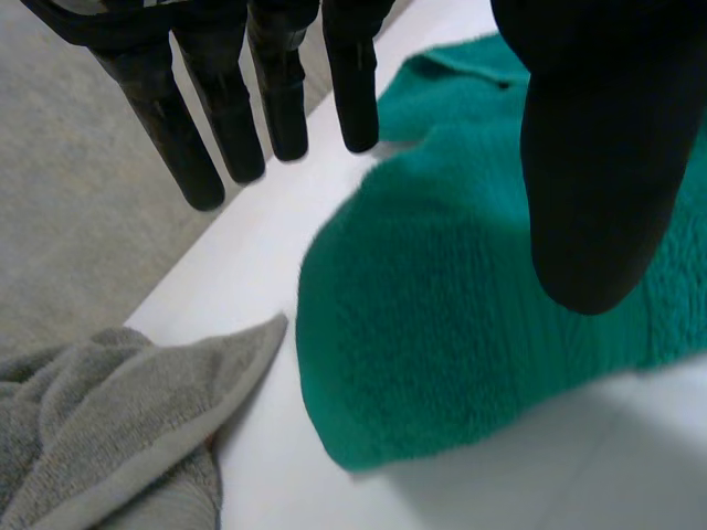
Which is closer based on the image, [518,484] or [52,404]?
[518,484]

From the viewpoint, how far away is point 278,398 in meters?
0.237

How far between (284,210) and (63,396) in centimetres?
24.1

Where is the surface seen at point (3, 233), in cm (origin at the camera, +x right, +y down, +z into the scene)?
(-39.8, -4.0, 48.7)

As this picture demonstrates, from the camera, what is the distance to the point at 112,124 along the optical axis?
0.510 metres

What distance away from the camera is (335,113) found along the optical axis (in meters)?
0.531

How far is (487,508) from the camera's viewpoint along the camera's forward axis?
134 millimetres

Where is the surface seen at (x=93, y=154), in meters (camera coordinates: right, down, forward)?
(-0.309, -0.136, 0.508)

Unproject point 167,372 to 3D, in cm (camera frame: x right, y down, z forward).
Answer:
(-10.6, 5.9, 24.5)

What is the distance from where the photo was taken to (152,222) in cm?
55.7

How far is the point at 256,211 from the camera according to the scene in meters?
0.483

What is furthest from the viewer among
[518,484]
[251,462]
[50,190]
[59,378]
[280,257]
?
[50,190]

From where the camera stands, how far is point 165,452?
210mm

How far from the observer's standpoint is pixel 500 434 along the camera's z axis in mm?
146

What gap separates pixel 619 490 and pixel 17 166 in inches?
23.65

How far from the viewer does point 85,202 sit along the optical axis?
1.695 feet

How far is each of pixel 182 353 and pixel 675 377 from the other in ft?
0.791

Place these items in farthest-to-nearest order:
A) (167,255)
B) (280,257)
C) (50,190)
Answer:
1. (167,255)
2. (50,190)
3. (280,257)

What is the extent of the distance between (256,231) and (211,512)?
284mm

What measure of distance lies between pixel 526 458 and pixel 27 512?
0.682ft

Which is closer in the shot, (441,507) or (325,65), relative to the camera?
(441,507)

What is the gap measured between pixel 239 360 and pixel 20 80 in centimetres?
43.2

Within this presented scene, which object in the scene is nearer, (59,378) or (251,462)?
(251,462)
